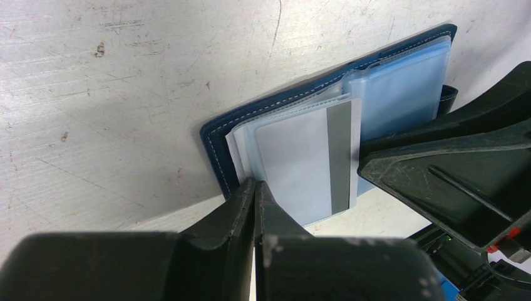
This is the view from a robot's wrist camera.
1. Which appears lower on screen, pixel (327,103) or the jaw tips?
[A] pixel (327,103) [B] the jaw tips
[B] the jaw tips
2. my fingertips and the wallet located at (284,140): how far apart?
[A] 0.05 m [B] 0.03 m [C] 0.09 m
[B] 0.03 m
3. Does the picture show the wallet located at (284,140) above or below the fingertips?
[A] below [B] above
[B] above
